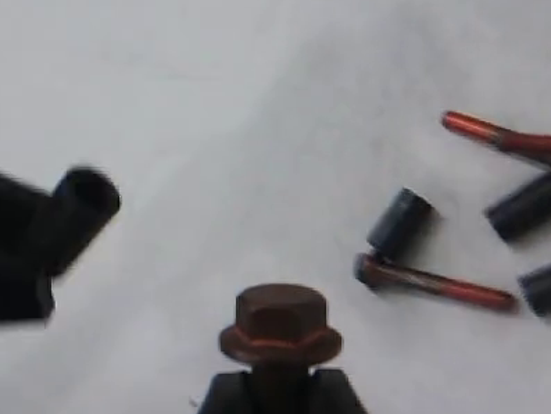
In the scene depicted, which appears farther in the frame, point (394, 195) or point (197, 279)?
point (197, 279)

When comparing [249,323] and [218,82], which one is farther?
[218,82]

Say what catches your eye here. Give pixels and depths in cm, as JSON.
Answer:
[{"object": "bolt", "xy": [281, 324], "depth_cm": 10.0}]

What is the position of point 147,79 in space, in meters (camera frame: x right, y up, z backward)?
(-0.092, 0.091, -0.491)

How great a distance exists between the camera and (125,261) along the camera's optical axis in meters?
0.445

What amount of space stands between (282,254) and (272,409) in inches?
11.11

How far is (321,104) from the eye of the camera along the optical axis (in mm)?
404

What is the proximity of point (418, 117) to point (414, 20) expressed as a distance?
62mm

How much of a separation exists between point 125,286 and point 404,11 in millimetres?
241

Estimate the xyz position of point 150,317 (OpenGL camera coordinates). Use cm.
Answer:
(-7.7, -6.8, -41.9)

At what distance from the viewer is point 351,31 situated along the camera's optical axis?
1.344 ft

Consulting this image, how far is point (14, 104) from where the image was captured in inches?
22.29

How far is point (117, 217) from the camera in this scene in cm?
46.2

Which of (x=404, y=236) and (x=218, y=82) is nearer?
(x=404, y=236)

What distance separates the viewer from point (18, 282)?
7.43 inches

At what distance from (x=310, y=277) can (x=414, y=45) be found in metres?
0.143

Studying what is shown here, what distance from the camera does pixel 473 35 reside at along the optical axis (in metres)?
0.366

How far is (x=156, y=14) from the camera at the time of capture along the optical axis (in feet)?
1.672
